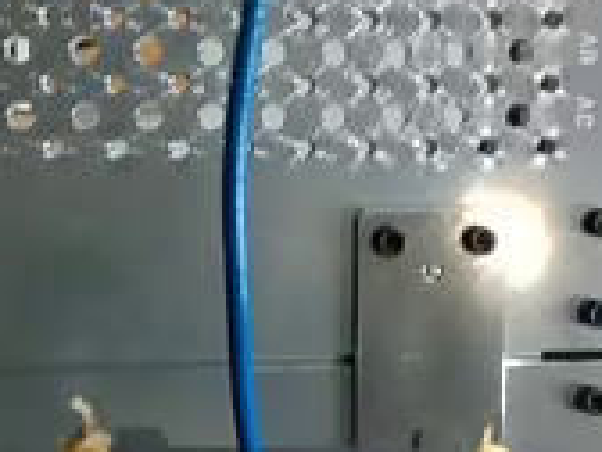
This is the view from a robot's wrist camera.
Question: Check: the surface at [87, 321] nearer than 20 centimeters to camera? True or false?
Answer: false

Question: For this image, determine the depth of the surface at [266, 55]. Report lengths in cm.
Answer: approx. 35.0 centimeters

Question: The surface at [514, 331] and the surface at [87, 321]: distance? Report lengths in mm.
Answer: approx. 142 millimeters

